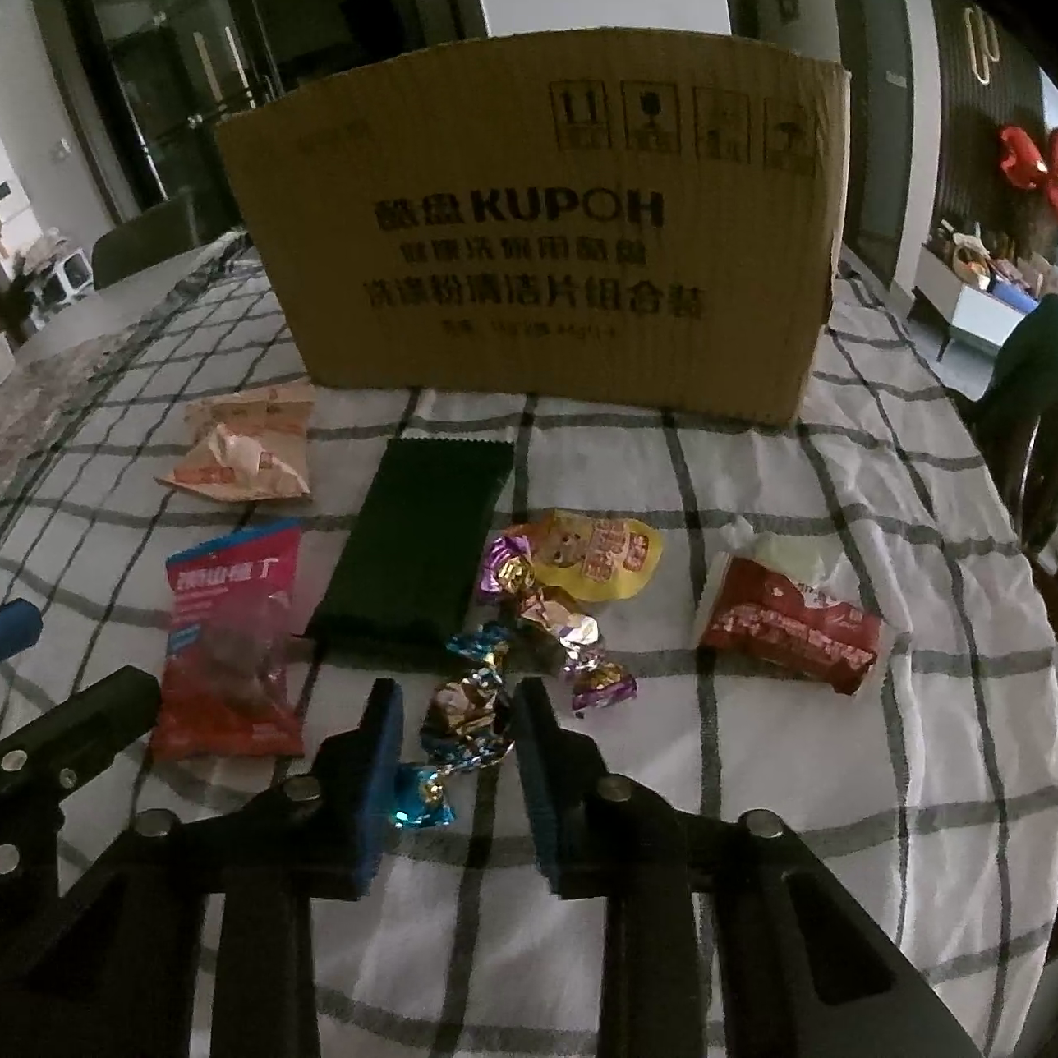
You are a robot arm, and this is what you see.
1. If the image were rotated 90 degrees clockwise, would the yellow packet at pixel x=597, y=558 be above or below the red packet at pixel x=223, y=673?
Below
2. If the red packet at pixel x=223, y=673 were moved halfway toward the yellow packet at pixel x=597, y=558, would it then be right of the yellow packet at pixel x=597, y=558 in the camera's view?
No
